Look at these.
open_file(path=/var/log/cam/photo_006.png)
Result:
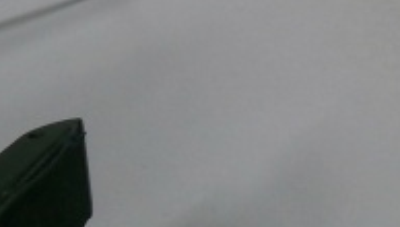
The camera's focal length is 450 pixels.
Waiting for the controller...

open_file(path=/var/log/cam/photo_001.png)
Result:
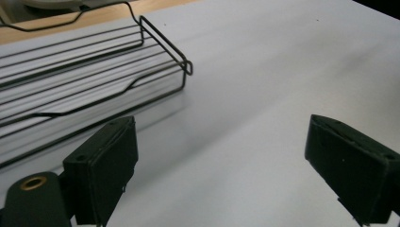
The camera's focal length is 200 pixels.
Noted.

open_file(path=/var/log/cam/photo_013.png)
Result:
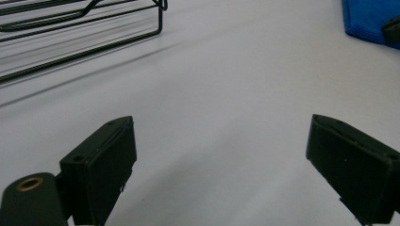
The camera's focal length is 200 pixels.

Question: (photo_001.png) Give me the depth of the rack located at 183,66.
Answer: approximately 9.2 inches

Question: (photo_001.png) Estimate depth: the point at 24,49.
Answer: approximately 10.5 inches

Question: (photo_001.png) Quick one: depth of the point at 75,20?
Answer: approximately 13.3 inches

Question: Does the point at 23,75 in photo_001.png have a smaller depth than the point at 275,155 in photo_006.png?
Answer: no

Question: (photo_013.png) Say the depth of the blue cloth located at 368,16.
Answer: approximately 11.2 inches

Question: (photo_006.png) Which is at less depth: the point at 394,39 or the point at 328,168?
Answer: the point at 328,168

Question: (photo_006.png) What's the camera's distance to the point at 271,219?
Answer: approximately 5.5 inches

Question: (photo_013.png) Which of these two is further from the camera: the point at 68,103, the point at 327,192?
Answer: the point at 68,103

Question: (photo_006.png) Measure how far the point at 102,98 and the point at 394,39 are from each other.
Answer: approximately 5.0 inches

